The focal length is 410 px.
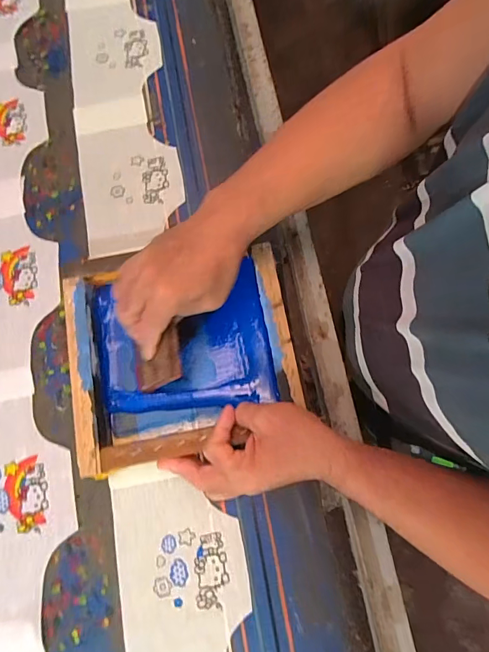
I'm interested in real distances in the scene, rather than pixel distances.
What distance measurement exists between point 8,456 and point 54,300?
0.639 ft

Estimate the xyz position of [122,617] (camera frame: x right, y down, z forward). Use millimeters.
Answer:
(-129, 307, 429)

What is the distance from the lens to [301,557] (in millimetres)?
447

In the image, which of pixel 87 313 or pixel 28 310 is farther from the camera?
pixel 28 310

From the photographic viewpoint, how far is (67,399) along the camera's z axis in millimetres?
488

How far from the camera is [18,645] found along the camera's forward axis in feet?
1.387

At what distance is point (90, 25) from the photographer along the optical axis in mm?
632

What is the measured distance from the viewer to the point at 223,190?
1.313 feet

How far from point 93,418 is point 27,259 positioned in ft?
0.811

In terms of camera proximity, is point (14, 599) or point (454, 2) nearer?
point (454, 2)

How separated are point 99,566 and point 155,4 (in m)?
0.806

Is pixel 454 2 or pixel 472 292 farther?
pixel 454 2

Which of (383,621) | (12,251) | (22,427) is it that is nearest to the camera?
(383,621)

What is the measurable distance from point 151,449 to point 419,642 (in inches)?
49.23

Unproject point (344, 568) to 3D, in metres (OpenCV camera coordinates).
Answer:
(0.125, 0.301, 0.506)

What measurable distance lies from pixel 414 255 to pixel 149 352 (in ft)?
0.900

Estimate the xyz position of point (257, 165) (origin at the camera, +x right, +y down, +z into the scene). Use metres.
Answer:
(0.013, -0.158, 0.400)

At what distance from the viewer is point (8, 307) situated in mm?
524

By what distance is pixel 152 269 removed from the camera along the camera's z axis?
38.4cm

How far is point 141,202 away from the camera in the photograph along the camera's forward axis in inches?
21.84

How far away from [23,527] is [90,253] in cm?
33.6

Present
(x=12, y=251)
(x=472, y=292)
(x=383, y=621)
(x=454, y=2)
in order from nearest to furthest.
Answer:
(x=472, y=292)
(x=454, y=2)
(x=383, y=621)
(x=12, y=251)

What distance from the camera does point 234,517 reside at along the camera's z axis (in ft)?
1.487
